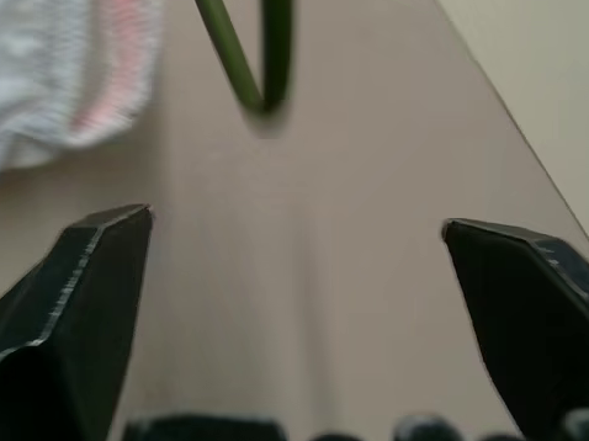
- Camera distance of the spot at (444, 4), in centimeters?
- It's roughly 33.5 centimeters from the lens.
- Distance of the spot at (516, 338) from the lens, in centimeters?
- That's 7.9 centimeters.
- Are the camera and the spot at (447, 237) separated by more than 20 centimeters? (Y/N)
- N
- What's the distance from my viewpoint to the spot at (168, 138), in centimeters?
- About 22.0 centimeters from the camera.
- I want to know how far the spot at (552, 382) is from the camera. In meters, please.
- Around 0.071 meters.
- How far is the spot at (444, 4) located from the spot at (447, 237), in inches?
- Around 11.2 inches.
